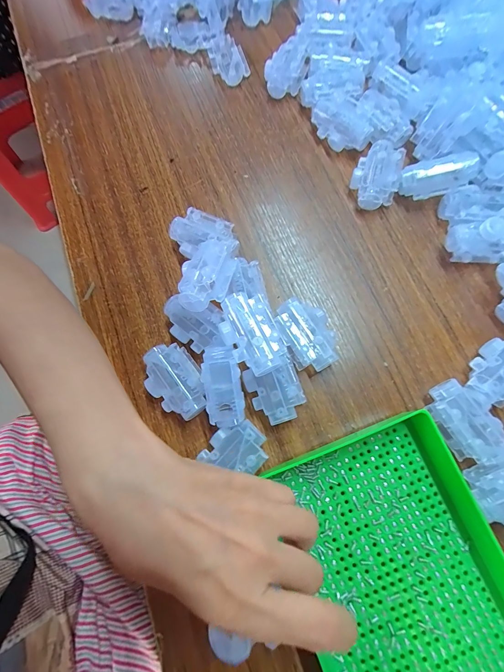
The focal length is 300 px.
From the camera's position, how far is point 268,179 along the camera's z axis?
1.119 feet

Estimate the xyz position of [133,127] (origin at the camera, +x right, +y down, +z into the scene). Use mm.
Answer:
(-143, -253, 368)

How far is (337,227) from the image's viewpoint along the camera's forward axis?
1.071ft

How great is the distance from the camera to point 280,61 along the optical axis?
349 mm

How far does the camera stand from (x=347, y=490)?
251mm

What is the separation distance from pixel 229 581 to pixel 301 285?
0.246 metres

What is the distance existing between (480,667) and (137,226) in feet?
1.553

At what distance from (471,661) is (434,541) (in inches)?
3.01

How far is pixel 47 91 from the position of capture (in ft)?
1.256

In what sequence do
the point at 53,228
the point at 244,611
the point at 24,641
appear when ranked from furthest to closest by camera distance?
the point at 53,228 > the point at 24,641 > the point at 244,611

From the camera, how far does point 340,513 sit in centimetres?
24.6

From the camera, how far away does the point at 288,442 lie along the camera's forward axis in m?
0.274

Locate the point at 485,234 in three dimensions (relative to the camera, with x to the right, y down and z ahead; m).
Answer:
(0.214, -0.093, 0.277)

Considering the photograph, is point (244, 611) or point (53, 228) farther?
point (53, 228)

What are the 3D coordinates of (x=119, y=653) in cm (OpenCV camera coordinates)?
(-14.5, 34.8, 33.2)

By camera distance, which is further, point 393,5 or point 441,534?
point 393,5

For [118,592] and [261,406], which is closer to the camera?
[261,406]

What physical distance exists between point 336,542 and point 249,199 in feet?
1.104

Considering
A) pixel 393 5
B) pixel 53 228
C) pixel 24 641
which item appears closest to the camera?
pixel 24 641

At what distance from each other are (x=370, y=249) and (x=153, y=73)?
35.5 cm

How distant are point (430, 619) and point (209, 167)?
18.05 inches

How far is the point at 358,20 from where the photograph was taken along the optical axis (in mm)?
368

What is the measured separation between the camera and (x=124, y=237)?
1.083 ft
